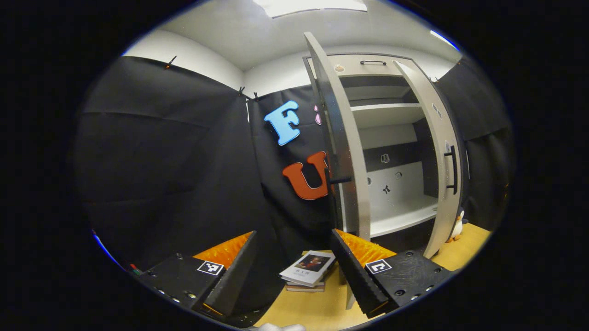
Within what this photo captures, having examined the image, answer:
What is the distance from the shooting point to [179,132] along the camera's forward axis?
0.472 meters

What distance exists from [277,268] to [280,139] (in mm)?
1163

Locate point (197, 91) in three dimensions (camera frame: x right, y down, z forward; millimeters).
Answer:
(-508, -442, 523)

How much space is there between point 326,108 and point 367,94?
0.314 metres

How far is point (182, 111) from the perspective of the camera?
0.471 metres

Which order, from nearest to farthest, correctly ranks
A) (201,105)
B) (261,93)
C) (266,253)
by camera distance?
(201,105), (266,253), (261,93)

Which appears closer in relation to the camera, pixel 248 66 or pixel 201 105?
pixel 201 105

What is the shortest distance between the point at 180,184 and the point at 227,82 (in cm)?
120.6

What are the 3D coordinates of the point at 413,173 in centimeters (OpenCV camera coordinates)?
(58.0, 2.9, 57.3)

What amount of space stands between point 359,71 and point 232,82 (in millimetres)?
1340

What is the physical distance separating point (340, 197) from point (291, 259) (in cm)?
104.7

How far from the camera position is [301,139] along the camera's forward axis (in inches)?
39.51

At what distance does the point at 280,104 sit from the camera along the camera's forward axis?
1.002m

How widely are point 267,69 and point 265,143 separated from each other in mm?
1074

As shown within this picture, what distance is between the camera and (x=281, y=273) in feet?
1.781

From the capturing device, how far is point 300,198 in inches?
40.87

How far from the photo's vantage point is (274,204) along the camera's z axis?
41.49 inches

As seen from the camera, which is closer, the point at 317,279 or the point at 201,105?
the point at 317,279

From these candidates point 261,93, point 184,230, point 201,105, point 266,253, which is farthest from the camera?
point 261,93

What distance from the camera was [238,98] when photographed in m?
0.851

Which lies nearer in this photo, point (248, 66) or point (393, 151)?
point (393, 151)

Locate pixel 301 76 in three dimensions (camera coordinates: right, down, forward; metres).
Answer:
(0.040, -1.036, 1.213)

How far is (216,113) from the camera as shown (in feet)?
2.218
